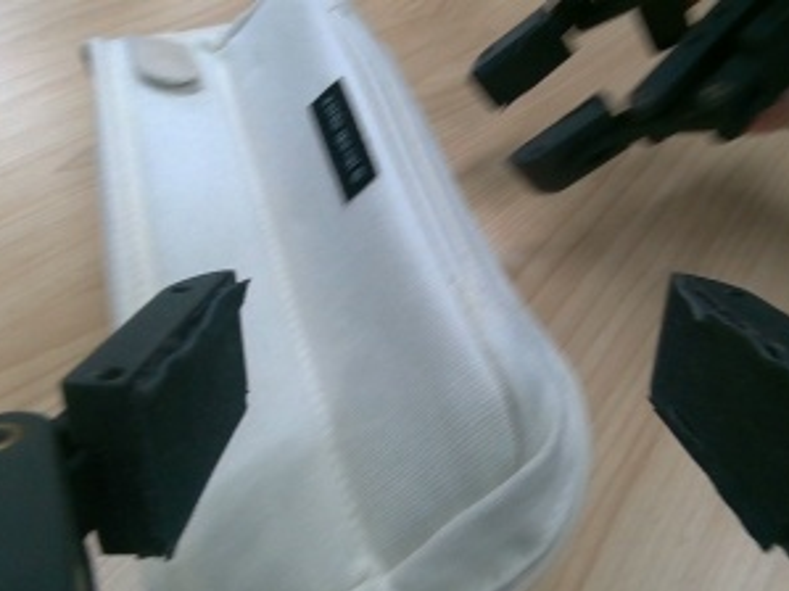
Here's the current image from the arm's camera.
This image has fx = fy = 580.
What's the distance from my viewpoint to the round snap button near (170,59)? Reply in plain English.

Roughly 0.226 metres.

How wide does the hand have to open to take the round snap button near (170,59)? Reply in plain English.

Just about 0.022 metres.

